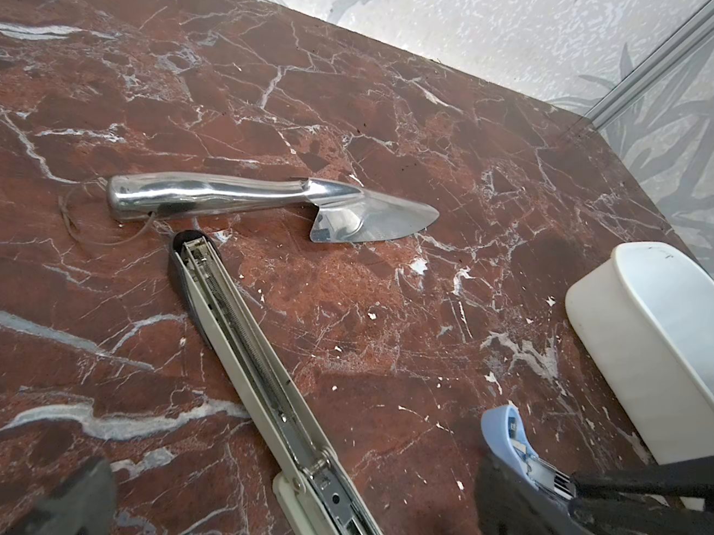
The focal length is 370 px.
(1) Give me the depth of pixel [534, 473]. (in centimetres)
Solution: 26.2 cm.
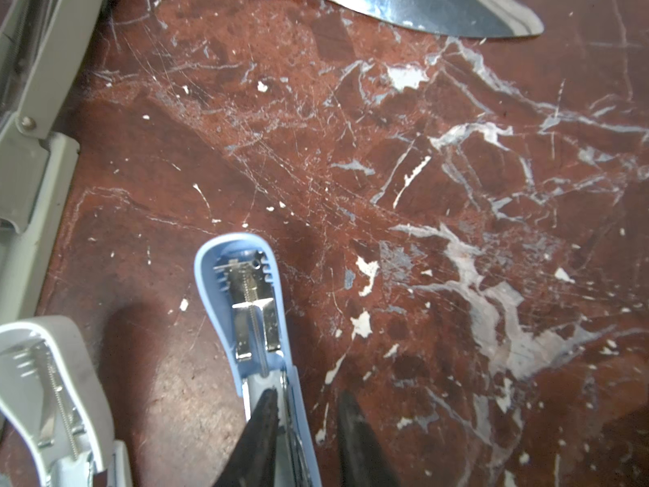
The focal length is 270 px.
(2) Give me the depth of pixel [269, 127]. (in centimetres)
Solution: 14.4 cm.
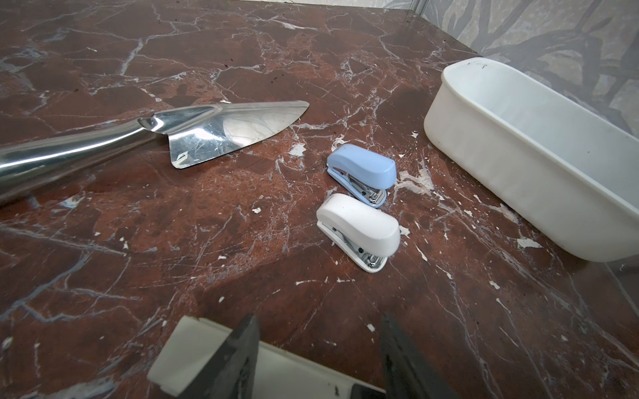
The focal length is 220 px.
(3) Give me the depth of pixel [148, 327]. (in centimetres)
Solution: 12.5 cm.
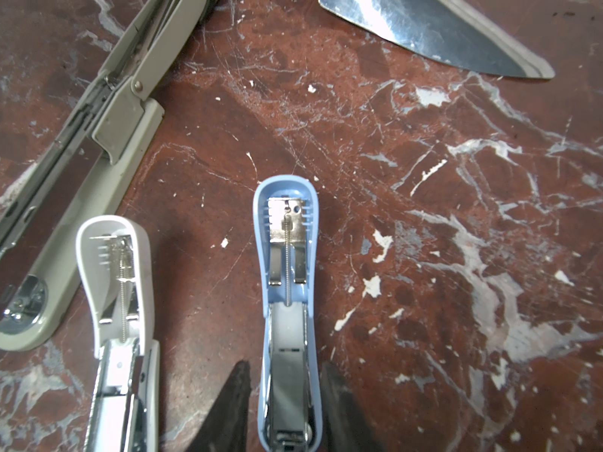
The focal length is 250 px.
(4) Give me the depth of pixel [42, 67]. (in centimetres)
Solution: 18.2 cm.
